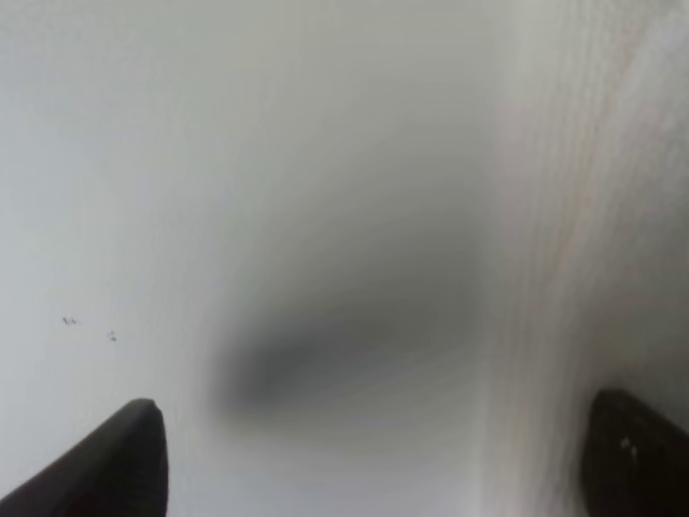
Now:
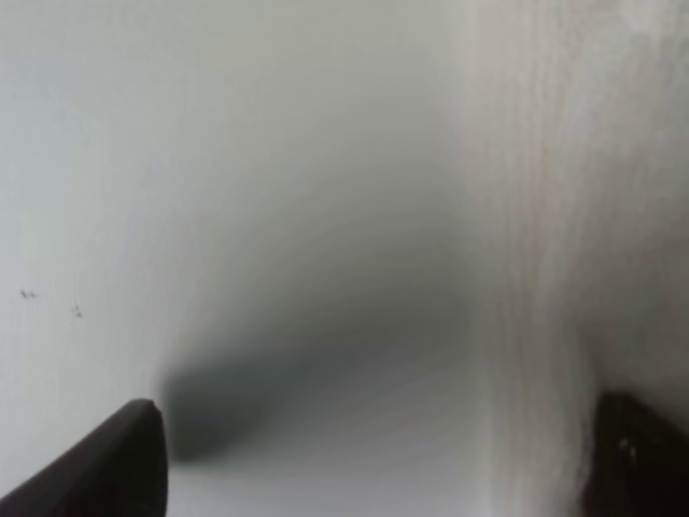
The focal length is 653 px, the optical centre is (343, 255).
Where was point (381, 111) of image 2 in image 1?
[379, 167]
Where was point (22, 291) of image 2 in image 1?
[64, 318]
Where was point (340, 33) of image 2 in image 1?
[345, 103]
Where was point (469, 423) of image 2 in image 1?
[455, 439]
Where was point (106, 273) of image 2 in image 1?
[139, 302]
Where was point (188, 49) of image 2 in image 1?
[218, 114]
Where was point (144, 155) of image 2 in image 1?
[177, 201]
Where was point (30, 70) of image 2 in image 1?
[84, 129]
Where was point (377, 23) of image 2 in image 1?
[376, 95]
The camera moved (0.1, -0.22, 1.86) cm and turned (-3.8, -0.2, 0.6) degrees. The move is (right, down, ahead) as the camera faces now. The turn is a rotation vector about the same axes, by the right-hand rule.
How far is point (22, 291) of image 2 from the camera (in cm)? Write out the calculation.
Same point in image 1: (64, 318)
Lens distortion: small
Without the rotation = (64, 318) rotated by (3.8, 0.2, -0.6) degrees = (68, 277)
Parallax in x = 68 - 22 = 46 px
Pixels from centre = 68 - 343 = -275 px
Depth = (focal length · move right - pixels from centre · move ahead) / parallax = (653 · 0.1 - (-275) · 1.86) / 46 = (65.3 - (-511.5)) / 46 = 576.8 / 46 = 12.5 cm
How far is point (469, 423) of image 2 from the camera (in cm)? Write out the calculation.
Same point in image 1: (455, 439)
Lens distortion: small
Without the rotation = (455, 439) rotated by (3.8, 0.2, -0.6) degrees = (457, 392)
Parallax in y = 392 - 423 = -31 px
Pixels from centre = 392 - 255 = 137 px
Depth = (focal length · move down - pixels from centre · move ahead) / parallax = (653 · (-0.22) - 137 · 1.86) / (-31) = (-143.66 - 254.82) / (-31) = -398.48 / (-31) = 12.9 cm
